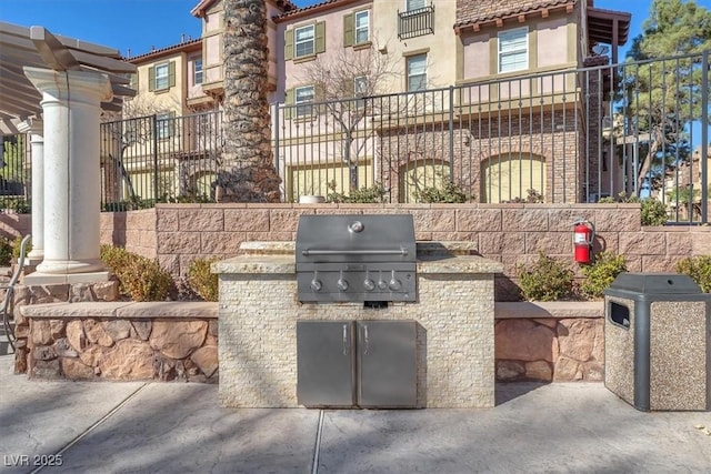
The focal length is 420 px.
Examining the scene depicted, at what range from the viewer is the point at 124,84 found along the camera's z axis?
5.63m

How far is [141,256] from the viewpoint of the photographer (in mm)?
5395

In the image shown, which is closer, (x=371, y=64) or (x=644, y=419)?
(x=644, y=419)

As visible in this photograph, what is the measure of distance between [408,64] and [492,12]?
11.1ft

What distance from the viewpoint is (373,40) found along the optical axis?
667 inches

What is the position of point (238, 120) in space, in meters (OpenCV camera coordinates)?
(-1.57, -1.56, 5.68)

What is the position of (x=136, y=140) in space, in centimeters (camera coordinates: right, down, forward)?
(-353, -156, 684)

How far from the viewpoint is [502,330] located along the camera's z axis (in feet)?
13.5

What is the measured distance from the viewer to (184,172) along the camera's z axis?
6.87m

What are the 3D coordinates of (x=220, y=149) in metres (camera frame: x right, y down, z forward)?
(-2.11, -1.37, 6.65)

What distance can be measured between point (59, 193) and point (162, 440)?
3.21 meters

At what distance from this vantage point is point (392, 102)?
14492mm

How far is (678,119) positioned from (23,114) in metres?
9.80

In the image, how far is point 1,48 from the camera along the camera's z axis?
5465mm

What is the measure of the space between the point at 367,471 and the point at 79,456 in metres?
1.91

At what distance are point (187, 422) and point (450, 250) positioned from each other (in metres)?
2.69

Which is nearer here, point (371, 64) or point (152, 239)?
point (152, 239)

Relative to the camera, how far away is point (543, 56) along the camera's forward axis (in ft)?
44.9

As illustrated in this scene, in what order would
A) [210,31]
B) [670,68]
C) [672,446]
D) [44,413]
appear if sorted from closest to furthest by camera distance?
[672,446], [44,413], [670,68], [210,31]

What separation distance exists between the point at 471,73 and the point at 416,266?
13.2m

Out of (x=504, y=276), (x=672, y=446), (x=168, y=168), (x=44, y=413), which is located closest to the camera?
(x=672, y=446)

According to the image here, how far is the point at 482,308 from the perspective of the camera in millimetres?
3477

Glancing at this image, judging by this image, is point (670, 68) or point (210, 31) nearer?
point (670, 68)
